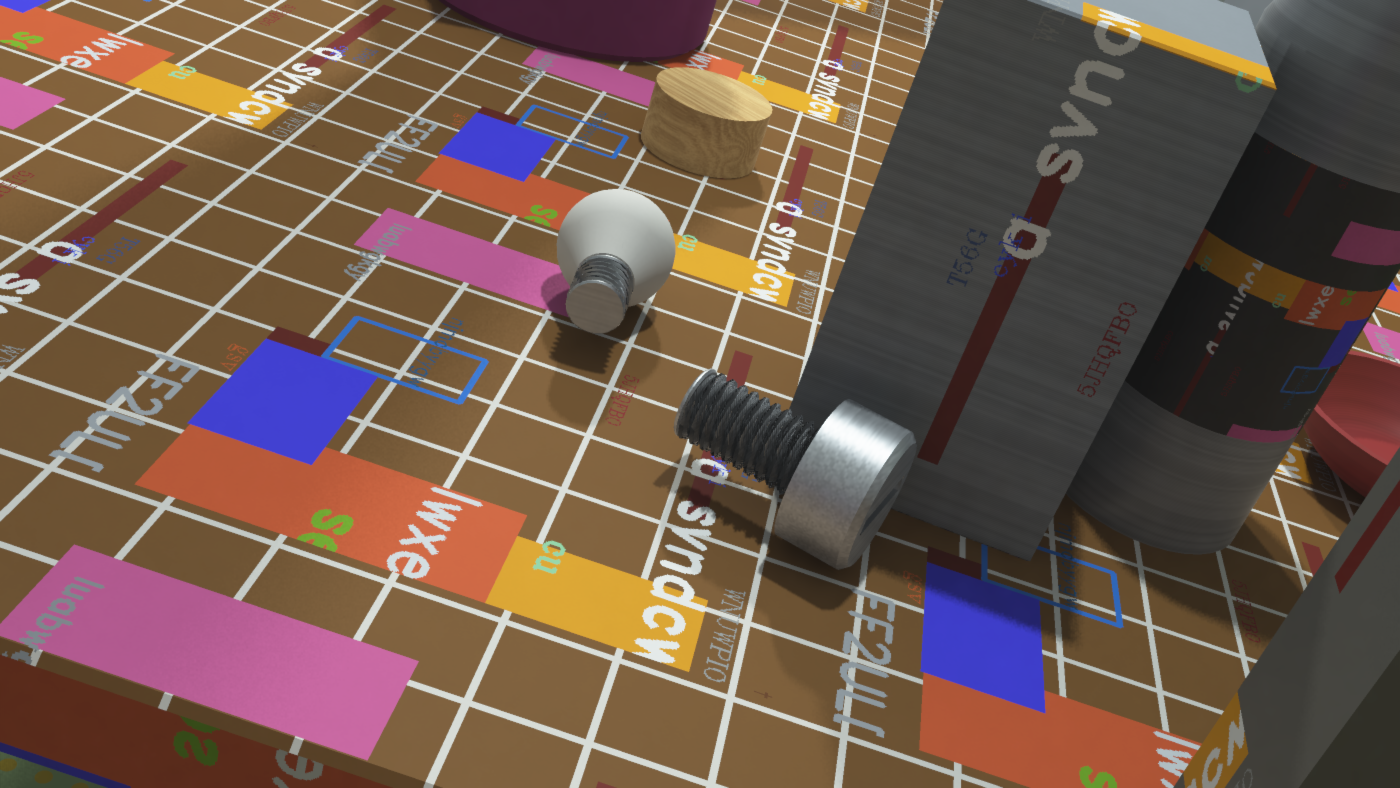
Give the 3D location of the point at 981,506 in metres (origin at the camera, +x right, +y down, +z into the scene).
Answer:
(0.073, 0.029, 0.373)

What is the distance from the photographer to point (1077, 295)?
0.340 meters

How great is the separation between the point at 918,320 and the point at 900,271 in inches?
0.54

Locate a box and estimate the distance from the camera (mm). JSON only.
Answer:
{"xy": [1031, 240], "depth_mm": 336}

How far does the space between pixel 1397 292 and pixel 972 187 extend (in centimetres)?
38.6

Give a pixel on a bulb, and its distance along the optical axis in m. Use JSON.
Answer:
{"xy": [613, 256], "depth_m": 0.401}

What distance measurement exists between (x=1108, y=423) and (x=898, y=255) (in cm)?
9.3

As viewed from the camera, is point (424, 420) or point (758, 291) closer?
point (424, 420)

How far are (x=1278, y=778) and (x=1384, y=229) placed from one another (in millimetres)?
157

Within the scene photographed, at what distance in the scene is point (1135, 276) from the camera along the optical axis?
334 mm

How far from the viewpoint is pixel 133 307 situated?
0.362m

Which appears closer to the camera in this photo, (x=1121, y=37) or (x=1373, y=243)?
(x=1121, y=37)

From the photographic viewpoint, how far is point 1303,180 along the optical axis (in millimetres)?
346

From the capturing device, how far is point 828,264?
0.495 metres

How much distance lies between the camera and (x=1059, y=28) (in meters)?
0.312

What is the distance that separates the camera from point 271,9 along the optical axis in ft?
1.787

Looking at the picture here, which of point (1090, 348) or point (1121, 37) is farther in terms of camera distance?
point (1090, 348)

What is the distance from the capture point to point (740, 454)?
35.2 cm

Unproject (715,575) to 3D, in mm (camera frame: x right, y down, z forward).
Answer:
(4, 43, 338)
